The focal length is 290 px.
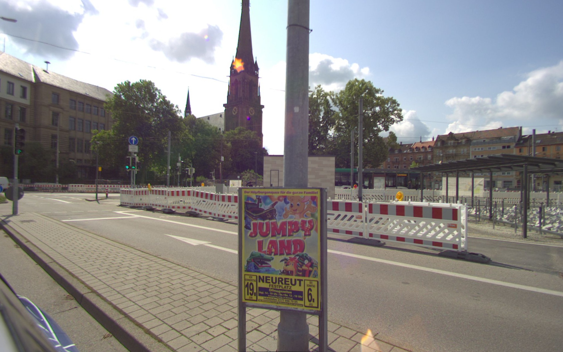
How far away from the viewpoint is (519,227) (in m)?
11.6

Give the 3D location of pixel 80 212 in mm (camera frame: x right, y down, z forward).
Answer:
(-9650, 1806, 14339)

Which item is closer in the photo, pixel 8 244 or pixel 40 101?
pixel 8 244

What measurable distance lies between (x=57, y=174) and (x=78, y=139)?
1894cm

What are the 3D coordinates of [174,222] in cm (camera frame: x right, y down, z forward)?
(-385, 173, 1098)

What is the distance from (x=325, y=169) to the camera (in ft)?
48.5

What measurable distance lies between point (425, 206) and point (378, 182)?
2498 cm

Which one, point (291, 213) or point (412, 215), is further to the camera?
point (291, 213)

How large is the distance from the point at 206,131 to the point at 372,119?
3505 cm

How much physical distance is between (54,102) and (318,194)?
215ft

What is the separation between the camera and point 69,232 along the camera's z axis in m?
7.40

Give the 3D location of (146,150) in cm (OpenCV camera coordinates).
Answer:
(-2341, -433, 5252)

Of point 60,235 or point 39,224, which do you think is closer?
point 60,235

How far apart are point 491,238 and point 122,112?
184 feet

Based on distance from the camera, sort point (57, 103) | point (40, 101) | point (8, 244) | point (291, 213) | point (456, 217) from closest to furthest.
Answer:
1. point (456, 217)
2. point (8, 244)
3. point (291, 213)
4. point (40, 101)
5. point (57, 103)

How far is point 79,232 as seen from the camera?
7.54 meters

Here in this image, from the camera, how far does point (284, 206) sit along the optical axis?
9.42 m

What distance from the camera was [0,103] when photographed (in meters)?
50.1

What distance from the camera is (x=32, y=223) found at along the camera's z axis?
29.8 ft

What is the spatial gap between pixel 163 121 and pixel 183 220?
156ft

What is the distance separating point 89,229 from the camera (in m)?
8.81

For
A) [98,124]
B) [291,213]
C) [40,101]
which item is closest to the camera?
[291,213]

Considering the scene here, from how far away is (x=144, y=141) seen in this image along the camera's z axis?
5807 cm
